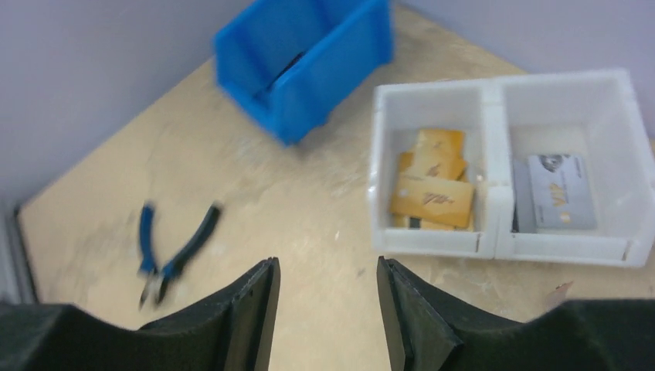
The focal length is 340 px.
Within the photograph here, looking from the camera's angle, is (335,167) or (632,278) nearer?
(632,278)

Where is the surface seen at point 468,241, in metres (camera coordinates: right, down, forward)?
(0.131, 0.051, 0.324)

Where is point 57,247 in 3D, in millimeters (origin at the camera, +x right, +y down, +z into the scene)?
(-427, 90, 513)

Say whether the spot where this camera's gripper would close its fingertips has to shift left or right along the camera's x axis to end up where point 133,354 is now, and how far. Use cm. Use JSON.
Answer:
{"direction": "left", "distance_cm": 2.4}

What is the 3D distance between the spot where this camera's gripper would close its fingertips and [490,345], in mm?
104

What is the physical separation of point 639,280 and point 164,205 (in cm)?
57.0

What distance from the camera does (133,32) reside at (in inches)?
20.85

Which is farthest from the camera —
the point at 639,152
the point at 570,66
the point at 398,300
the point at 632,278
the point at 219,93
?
the point at 219,93

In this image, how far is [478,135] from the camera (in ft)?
1.319

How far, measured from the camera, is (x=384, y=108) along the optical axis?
0.374 m

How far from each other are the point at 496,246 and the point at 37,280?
629mm

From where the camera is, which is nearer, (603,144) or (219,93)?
(603,144)

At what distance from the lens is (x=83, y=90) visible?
0.537 metres

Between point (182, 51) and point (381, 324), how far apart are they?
1.833ft

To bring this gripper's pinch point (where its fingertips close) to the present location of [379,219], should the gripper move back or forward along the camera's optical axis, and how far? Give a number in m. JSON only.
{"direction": "forward", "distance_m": 0.198}

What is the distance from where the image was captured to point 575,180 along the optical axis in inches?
14.08

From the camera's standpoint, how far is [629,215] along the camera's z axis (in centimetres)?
29.3

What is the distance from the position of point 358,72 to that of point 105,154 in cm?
45.4

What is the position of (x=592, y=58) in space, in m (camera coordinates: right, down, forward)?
(0.285, -0.144, 0.364)

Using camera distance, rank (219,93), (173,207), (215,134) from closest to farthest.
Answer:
(173,207) < (215,134) < (219,93)

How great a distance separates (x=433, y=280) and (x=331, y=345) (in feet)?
0.423

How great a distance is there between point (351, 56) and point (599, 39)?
270 mm

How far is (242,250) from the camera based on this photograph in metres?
0.429

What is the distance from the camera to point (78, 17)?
18.77 inches

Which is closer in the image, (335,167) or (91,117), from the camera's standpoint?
(335,167)

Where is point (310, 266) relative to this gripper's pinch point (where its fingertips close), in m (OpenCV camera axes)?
(-0.025, 0.055, 0.252)

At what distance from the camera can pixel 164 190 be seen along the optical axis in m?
0.503
